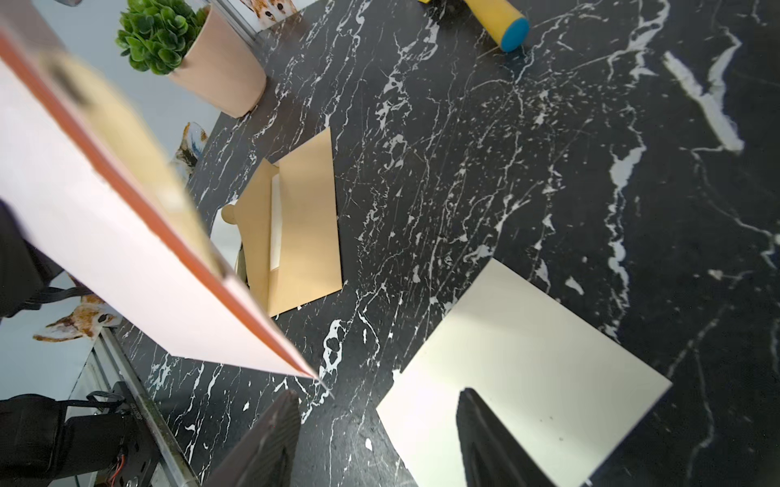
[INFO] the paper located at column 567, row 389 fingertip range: 126 mm.
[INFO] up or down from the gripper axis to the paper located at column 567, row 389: Down.
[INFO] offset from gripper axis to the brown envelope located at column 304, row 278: Left: 83 mm and down: 74 mm.
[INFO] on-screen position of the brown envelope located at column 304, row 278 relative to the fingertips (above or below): Above.
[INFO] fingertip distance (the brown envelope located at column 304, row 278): 219 mm.
